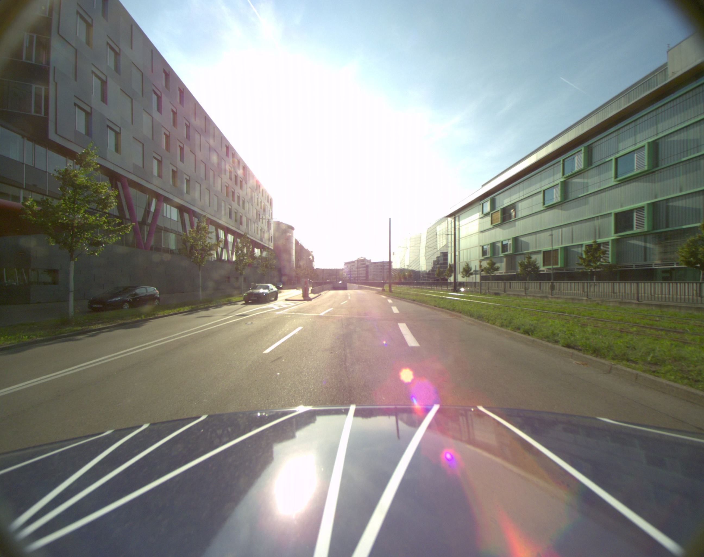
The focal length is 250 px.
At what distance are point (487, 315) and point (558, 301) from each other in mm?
10661

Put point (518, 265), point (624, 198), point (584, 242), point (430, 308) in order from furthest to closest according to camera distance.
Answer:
1. point (518, 265)
2. point (584, 242)
3. point (624, 198)
4. point (430, 308)

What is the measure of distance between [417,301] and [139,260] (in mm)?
28358

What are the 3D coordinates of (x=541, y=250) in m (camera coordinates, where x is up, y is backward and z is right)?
(5.53, -45.17, 34.45)

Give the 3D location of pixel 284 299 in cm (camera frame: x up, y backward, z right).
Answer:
(-171, -2295, -637)

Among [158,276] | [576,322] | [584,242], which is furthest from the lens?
[584,242]

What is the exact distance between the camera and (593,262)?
3084 cm

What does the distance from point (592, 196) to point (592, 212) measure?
2368 millimetres

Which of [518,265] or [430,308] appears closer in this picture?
[430,308]

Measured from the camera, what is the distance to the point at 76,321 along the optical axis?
9487 mm

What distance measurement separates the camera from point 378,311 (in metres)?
11.3

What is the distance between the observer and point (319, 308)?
15.0 m

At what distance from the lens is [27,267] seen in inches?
652

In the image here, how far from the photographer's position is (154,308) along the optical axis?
50.7ft

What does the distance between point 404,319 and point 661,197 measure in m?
40.0

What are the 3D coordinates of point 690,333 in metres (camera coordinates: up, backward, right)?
(-1.44, -6.92, 9.43)

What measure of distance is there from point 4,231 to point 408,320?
2243 centimetres

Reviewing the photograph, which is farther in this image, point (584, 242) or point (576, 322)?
point (584, 242)

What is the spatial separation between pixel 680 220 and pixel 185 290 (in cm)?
5895

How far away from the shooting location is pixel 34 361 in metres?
5.58

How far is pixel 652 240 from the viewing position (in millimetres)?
29148

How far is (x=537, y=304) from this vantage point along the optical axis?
45.6ft

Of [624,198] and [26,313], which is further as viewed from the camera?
[624,198]
